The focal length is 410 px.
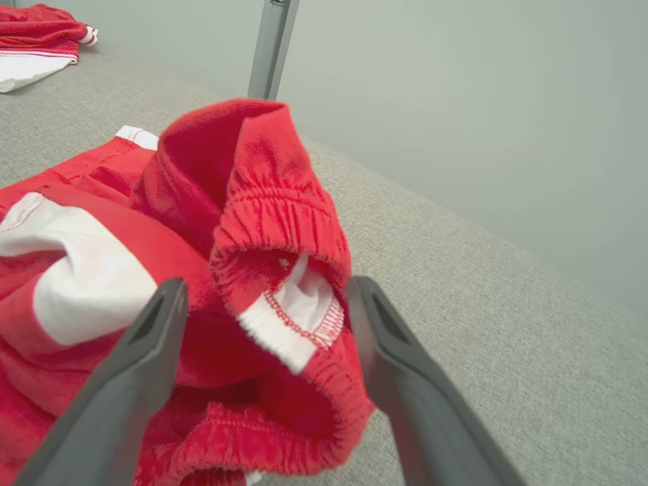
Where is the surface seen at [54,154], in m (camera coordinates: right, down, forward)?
(-0.187, -0.063, 0.262)

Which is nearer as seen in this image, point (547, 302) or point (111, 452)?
point (111, 452)

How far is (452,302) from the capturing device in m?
0.27

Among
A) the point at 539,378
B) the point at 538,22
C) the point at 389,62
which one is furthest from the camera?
the point at 389,62

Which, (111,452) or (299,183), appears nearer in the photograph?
(111,452)

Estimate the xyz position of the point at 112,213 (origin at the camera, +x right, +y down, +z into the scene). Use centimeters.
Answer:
(-7.5, -1.1, 13.6)

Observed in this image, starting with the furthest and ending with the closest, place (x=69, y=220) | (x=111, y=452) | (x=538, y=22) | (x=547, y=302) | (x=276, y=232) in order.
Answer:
(x=538, y=22), (x=547, y=302), (x=69, y=220), (x=276, y=232), (x=111, y=452)

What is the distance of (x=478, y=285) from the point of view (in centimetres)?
30.0

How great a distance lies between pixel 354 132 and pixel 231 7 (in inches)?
12.89

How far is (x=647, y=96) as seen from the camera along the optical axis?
1.731 ft

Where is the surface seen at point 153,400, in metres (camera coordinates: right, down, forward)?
(-0.033, 0.031, 0.074)

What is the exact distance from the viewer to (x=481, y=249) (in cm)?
35.1

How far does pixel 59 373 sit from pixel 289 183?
0.296 feet

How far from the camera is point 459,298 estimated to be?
0.28m

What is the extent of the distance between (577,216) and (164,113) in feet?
1.79

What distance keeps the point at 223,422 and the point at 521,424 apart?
0.16 metres

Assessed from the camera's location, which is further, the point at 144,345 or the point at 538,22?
the point at 538,22

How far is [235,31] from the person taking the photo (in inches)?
29.78

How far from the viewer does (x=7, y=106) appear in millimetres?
293

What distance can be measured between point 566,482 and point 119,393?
21.2 cm

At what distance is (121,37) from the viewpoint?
89.7cm

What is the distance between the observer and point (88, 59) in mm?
430

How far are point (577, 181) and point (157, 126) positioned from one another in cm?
53.4
